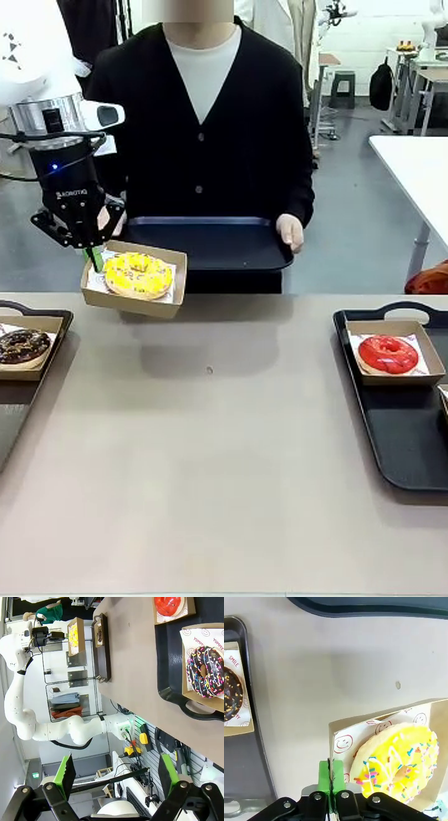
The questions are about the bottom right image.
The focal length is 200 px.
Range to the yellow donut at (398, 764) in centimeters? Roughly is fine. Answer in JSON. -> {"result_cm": 15}
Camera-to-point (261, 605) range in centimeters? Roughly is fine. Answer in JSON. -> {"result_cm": 27}
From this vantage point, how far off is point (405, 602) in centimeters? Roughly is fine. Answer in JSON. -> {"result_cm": 30}
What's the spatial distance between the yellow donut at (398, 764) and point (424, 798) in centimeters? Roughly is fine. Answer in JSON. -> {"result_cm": 10}
